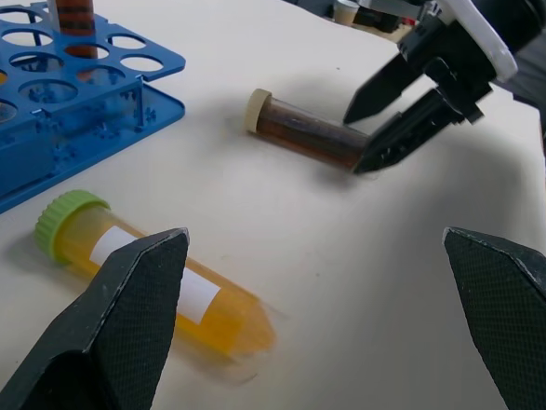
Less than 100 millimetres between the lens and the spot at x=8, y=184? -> No
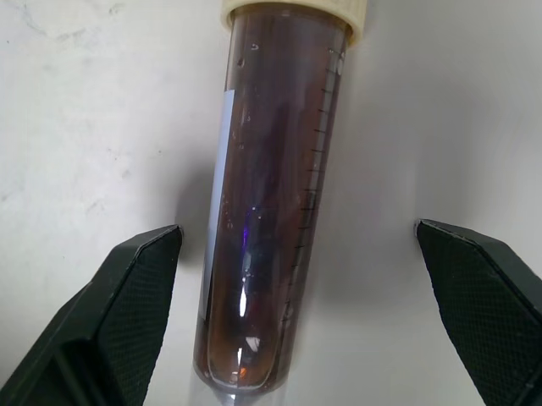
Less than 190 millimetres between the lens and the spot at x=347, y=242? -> Yes
